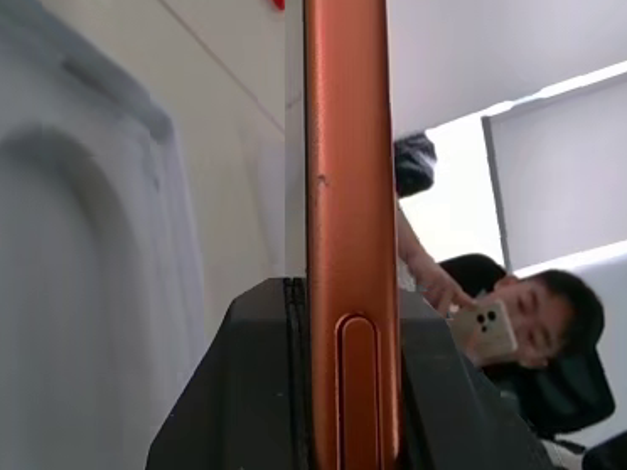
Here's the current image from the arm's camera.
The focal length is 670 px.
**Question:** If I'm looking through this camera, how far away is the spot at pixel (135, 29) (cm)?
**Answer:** Looks like 24.6 cm.

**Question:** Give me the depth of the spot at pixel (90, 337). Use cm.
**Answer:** Approximately 15.7 cm.

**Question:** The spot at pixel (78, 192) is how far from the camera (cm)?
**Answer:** The depth is 17.0 cm.

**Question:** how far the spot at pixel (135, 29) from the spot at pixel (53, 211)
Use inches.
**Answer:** It's about 4.5 in.

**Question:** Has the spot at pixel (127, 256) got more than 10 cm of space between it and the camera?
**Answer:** yes

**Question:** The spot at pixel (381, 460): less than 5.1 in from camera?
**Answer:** yes

